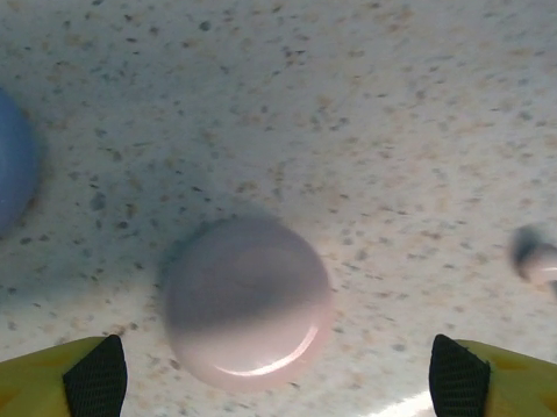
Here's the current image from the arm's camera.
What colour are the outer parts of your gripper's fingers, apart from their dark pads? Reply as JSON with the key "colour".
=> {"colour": "yellow"}
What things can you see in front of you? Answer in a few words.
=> Pale pink round object, blue rounded object, small shiny object, speckled surface, gripper fingers
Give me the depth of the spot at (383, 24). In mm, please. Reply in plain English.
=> The spot at (383, 24) sits about 154 millimeters away.
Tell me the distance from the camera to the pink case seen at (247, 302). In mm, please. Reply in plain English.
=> Close to 125 millimeters.
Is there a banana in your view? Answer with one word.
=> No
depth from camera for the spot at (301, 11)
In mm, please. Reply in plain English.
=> The depth is 147 millimeters.
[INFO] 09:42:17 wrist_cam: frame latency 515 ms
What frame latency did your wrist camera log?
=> The logged frame latency was 515 ms.
